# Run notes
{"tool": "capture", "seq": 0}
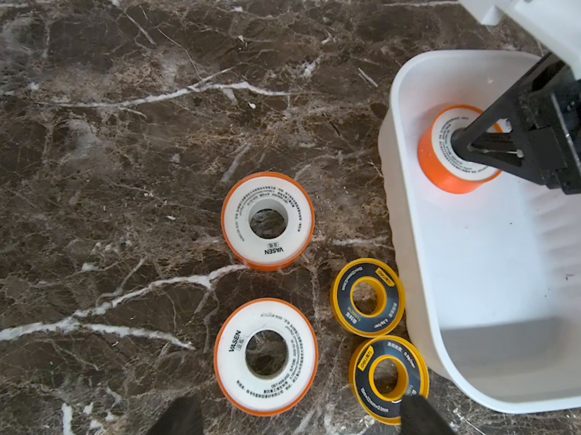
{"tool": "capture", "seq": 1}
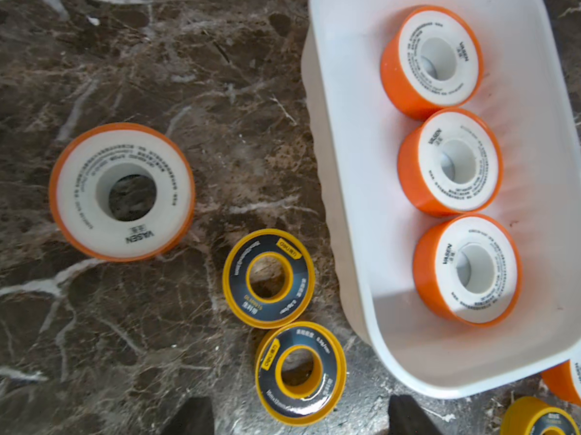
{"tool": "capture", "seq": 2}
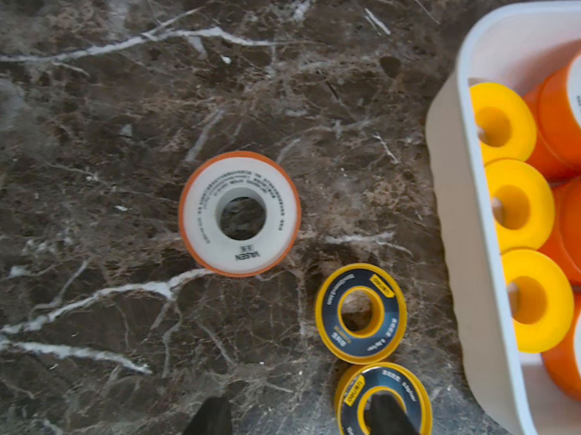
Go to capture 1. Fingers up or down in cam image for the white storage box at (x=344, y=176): up
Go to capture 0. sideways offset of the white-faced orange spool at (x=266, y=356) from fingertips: left: 2.4 cm
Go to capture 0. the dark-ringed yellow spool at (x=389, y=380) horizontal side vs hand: right
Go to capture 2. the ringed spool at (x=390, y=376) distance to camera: 19.6 cm
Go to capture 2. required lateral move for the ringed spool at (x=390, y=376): right
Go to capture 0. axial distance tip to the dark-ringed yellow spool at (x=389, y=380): 11.1 cm
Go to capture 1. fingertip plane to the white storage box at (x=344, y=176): 9.5 cm
